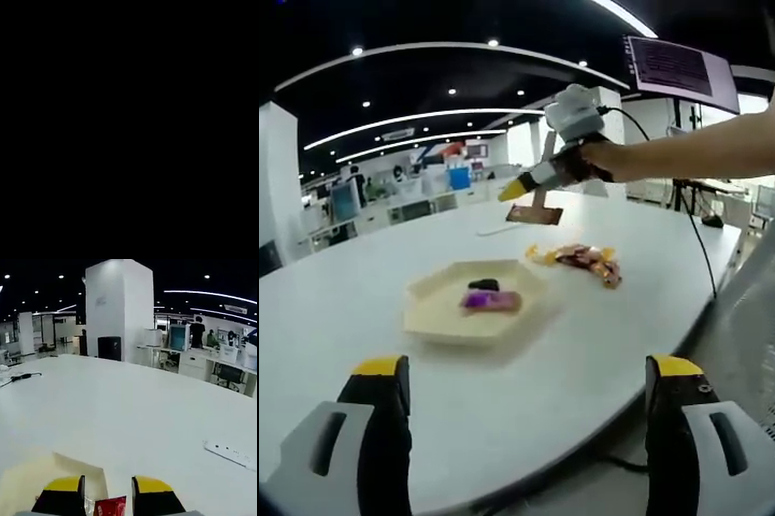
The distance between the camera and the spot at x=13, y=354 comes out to 196.3 inches.
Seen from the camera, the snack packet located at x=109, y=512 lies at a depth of 3.9 inches.
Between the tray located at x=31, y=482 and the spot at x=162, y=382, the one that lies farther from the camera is the spot at x=162, y=382.
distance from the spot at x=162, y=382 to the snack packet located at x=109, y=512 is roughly 29.1 inches
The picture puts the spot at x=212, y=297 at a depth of 176.7 inches.
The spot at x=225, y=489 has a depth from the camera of 8.8 inches.
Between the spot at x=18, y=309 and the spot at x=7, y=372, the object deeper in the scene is the spot at x=18, y=309.
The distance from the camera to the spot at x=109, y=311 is 107.6 inches.
